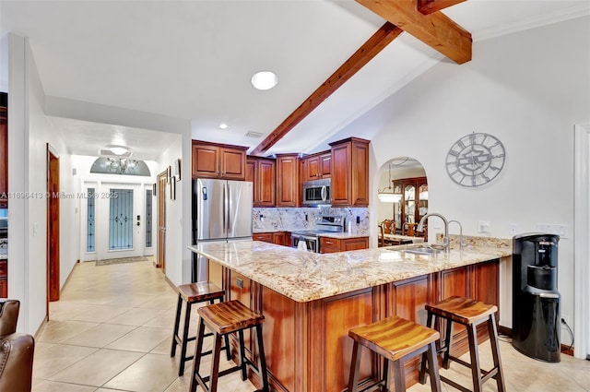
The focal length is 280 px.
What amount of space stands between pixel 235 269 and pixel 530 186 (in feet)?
9.77

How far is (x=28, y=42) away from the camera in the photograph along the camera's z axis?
2.44m

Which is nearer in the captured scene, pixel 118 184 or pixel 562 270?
pixel 562 270

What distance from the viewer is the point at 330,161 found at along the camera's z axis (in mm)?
5059

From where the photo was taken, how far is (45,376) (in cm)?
222

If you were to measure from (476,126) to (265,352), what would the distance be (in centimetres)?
321

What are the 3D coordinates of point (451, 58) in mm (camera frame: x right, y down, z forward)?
(1823, -1602, 3320)

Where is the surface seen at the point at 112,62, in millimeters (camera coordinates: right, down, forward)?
(-1818, -1328, 2828)

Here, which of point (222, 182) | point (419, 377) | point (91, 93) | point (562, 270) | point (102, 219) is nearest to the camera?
point (419, 377)

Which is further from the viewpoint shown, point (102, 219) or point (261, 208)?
point (102, 219)

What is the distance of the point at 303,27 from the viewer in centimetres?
283

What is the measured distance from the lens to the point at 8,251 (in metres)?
2.32

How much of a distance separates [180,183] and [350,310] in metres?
3.32

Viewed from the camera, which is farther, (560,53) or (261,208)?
(261,208)

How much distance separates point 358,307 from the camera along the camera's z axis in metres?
1.86

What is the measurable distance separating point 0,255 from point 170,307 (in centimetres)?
183

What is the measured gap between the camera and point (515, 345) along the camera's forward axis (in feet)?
8.83

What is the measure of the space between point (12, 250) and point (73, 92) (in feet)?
5.97

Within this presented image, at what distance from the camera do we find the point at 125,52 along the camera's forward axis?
9.00 ft

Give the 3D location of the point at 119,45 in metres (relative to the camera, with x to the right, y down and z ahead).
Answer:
(-1.64, -1.40, 2.66)

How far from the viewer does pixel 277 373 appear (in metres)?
1.90

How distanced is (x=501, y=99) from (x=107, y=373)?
4515 millimetres

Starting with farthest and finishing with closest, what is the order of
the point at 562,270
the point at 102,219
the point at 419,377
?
the point at 102,219, the point at 562,270, the point at 419,377
